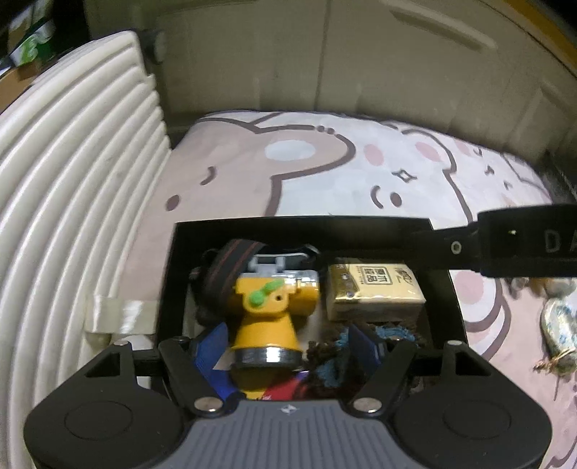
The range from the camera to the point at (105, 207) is 20 centimetres.
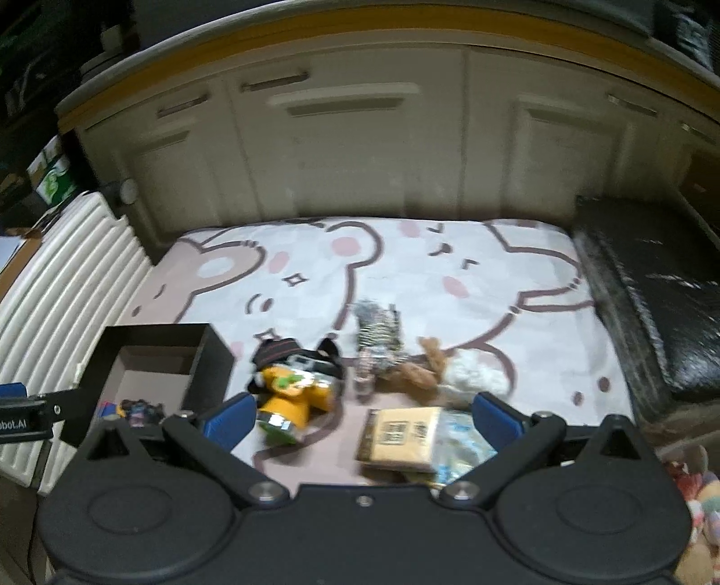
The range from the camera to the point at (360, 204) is 54 centimetres.
